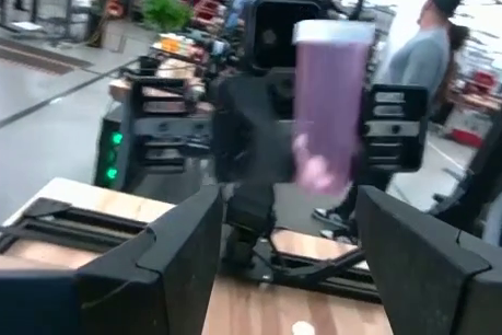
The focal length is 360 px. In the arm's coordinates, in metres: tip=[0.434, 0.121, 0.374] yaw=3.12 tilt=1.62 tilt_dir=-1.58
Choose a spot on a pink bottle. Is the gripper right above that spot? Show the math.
Pink bottle: at (333, 41)
Going straight down, the gripper lands: below the image
Offset right in the image ~ 0.012 m
Offset up in the image ~ 0.088 m
Image right, in the arm's axes = (cos(yaw), sin(yaw)) = (cos(3.12), sin(3.12)) = (-1.000, 0.022)
Image up, in the arm's axes = (-sin(yaw), cos(yaw)) = (-0.022, -1.000)
Move = offset right * image right + offset up * image up = 0.012 * (-1.000, 0.022) + 0.088 * (-0.022, -1.000) = (-0.014, -0.088) m
Goal = tip + move = (0.434, 0.121) + (-0.014, -0.088) = (0.420, 0.033) m
Distance to move = sqrt((-0.014)**2 + (-0.088)**2) = 0.089 m
Lined up (within 0.02 m)? 0.089 >= 0.02, so no
